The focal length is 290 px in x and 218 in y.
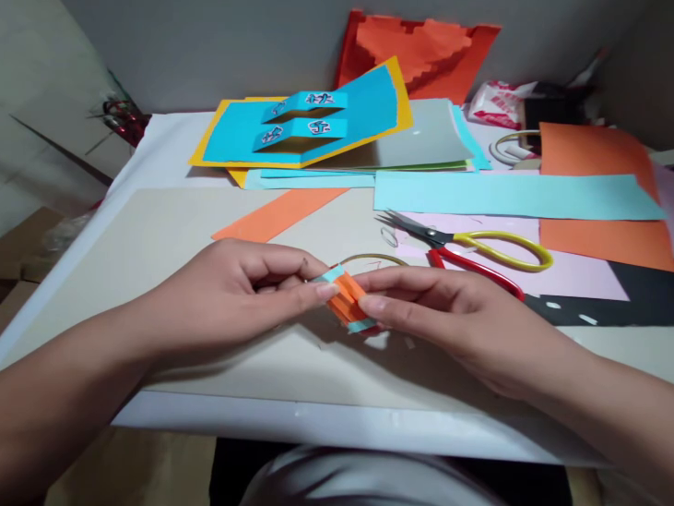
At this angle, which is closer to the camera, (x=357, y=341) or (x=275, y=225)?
(x=357, y=341)

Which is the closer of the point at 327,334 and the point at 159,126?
the point at 327,334

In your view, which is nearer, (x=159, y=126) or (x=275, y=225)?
(x=275, y=225)

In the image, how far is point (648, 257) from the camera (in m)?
0.28

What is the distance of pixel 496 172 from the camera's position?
1.184 ft

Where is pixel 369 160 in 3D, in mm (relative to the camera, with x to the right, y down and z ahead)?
(41, -160, 367)

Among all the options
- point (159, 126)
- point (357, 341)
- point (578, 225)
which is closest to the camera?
point (357, 341)

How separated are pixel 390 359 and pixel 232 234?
0.712ft

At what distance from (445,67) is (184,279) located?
53.5cm

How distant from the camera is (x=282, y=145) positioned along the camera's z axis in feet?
1.21

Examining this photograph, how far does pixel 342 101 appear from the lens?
15.26 inches

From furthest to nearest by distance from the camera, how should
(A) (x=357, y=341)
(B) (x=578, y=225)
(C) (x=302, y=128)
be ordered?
1. (C) (x=302, y=128)
2. (B) (x=578, y=225)
3. (A) (x=357, y=341)

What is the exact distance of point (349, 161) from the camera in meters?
0.37

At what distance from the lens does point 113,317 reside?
15.0 centimetres

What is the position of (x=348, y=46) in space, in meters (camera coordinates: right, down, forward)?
(0.017, -0.397, 0.389)

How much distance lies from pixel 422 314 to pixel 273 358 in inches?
5.36

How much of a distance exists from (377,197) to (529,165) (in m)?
0.21

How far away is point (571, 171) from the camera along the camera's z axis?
1.142ft

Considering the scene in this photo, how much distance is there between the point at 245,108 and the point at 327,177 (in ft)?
0.78

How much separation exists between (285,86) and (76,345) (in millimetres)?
541

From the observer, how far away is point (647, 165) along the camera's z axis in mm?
344

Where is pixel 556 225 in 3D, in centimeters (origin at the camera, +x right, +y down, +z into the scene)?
(22.2, -3.8, 30.8)

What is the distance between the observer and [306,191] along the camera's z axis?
0.34m
